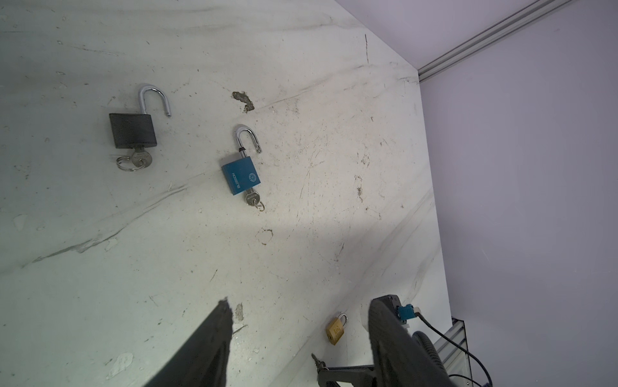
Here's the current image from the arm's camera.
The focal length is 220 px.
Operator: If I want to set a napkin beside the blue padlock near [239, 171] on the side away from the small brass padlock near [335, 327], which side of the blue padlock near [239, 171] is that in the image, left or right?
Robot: Left
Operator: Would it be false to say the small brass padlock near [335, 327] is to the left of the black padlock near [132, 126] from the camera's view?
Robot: Yes
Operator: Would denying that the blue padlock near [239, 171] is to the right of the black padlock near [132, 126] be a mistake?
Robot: Yes
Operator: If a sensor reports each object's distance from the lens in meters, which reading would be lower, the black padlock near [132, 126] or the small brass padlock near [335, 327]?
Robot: The black padlock
